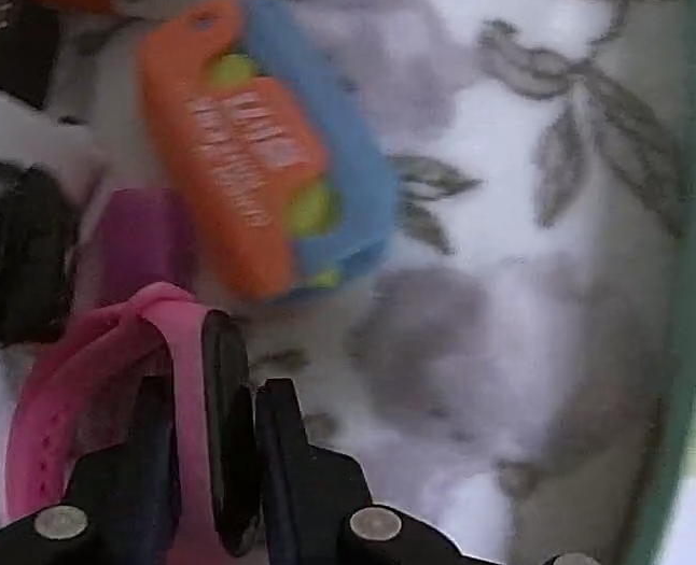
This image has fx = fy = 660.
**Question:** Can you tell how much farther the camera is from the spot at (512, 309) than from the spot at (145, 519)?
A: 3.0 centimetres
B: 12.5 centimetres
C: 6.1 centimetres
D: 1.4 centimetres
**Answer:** C

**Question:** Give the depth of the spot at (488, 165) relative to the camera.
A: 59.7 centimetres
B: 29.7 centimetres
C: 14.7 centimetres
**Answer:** C

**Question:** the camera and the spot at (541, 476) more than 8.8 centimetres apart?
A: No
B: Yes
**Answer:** B

